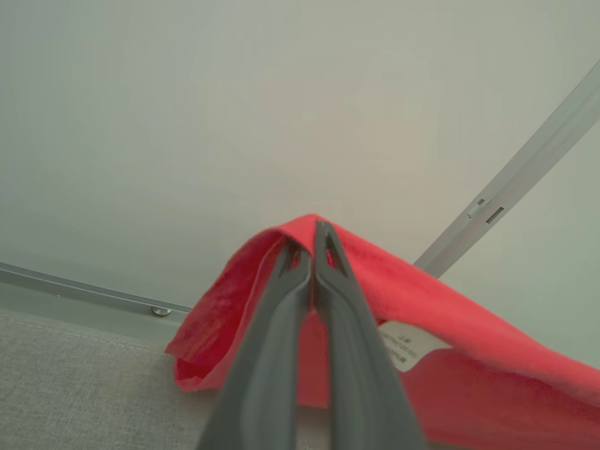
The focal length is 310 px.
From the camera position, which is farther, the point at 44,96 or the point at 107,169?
the point at 107,169

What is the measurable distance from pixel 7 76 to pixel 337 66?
1.246ft

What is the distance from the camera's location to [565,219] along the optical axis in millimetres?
506

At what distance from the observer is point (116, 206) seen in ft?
1.451

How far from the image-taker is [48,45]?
0.314m

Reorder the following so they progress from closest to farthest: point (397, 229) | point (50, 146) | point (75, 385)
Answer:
point (75, 385) < point (50, 146) < point (397, 229)

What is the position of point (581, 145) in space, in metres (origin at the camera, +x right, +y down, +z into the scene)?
(0.416, -0.117, 0.430)

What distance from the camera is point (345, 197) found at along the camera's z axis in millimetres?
457

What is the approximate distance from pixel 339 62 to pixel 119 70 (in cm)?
25.2

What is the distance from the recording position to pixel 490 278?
0.588 m

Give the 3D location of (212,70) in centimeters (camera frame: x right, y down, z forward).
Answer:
(-10.0, -17.7, 34.2)

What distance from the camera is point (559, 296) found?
61.2 centimetres

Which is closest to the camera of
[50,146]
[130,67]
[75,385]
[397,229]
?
[75,385]

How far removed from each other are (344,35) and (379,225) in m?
0.278

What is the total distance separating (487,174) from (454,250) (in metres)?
0.156

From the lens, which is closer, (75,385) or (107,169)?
(75,385)

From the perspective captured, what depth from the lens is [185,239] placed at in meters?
0.484

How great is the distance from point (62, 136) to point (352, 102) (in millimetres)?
369

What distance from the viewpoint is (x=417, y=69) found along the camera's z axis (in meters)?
0.354

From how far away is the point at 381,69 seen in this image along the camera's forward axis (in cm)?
35.3

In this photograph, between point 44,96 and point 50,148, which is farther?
point 50,148

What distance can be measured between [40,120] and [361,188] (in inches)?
16.78

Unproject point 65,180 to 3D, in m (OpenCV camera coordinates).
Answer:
(-0.324, -0.061, 0.414)
